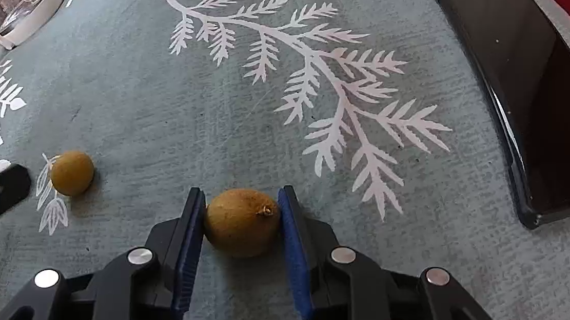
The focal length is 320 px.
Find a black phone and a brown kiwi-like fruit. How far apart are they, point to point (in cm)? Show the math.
Black phone: pixel (502, 24), depth ≈ 13.0 cm
Brown kiwi-like fruit: pixel (242, 220), depth ≈ 10.4 cm
Offset in the image plane ≈ 17.4 cm
Depth offset = 13.0 - 10.4 = 2.6 cm
Distance = √(offset in the image plane² + depth offset²) = √(17.4² + 2.6²) = 17.6 cm
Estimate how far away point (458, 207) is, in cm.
9.7
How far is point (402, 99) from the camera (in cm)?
13.7
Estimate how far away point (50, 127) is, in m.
0.23
